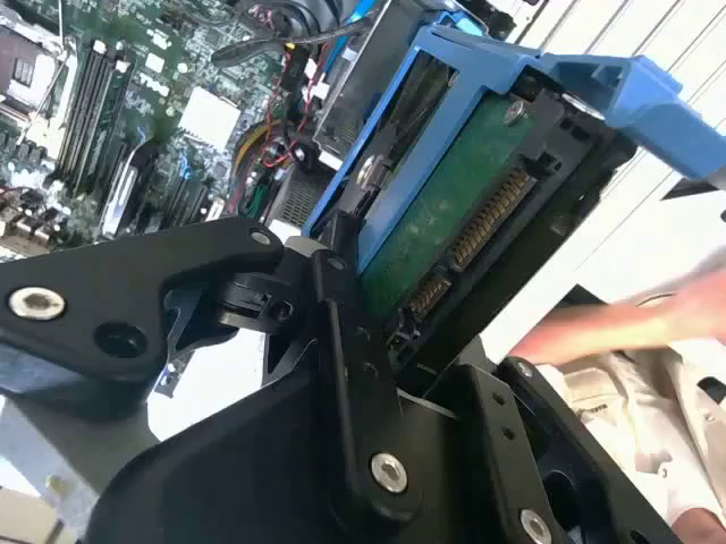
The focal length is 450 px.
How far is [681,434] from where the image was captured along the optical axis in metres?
0.756

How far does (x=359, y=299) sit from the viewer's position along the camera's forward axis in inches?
4.01

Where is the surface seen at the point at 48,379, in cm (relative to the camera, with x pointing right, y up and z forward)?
(-4.3, -1.5, 6.1)

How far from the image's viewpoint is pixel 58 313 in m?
0.065

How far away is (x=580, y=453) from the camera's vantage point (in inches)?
3.80

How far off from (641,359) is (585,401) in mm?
160

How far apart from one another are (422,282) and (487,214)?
22mm

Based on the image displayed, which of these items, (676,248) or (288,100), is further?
(676,248)

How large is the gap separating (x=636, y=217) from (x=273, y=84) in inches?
16.20

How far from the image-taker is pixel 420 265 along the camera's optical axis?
0.356 ft

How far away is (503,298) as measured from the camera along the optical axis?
0.335ft

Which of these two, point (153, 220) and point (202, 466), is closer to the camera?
point (202, 466)

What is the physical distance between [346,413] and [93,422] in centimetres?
3.8

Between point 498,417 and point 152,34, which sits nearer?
point 498,417

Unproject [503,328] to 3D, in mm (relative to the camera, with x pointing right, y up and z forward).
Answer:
(182, -75, 575)

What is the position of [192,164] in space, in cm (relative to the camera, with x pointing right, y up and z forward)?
(-16.6, 10.3, 44.0)

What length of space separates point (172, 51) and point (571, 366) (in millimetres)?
740

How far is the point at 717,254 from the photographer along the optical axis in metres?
0.628

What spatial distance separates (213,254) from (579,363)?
804mm

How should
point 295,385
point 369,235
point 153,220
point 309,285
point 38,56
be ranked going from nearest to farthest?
point 295,385, point 309,285, point 369,235, point 38,56, point 153,220

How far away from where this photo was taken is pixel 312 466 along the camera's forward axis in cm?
6.9

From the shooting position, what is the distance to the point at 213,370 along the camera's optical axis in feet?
1.834

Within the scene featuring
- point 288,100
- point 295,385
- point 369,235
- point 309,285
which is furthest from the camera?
point 288,100
